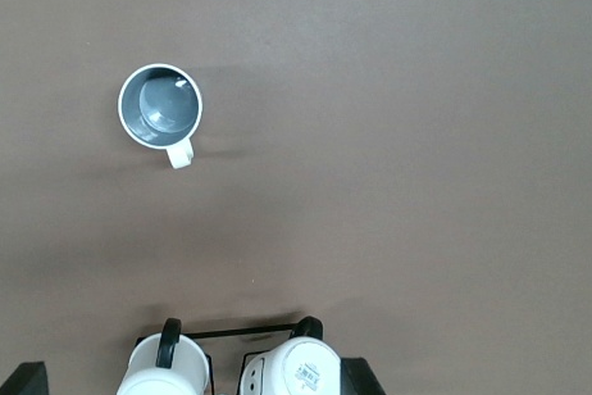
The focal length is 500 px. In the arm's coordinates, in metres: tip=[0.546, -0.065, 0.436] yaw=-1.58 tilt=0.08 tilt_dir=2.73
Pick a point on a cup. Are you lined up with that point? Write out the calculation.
Cup: at (160, 394)
Spot straight below the gripper: (226, 169)
Gap right in the picture ≈ -0.065 m
Gap up in the picture ≈ -0.203 m
Picture right, in the arm's axes = (cos(yaw), sin(yaw)) = (cos(-1.58), sin(-1.58)) = (-0.009, -1.000)
Picture up, in the arm's axes = (-sin(yaw), cos(yaw)) = (1.000, -0.009)
Move = gap right × picture right + gap up × picture up = -0.065 × (-0.009, -1.000) + (-0.203) × (1.000, -0.009) = (-0.202, 0.067) m
New position = tip + move = (0.546, -0.065) + (-0.202, 0.067) = (0.344, 0.002) m
Length of the move = √((-0.202)² + 0.067²) = 0.213 m
Lined up (within 0.02 m)? 0.213 ≥ 0.02, so no
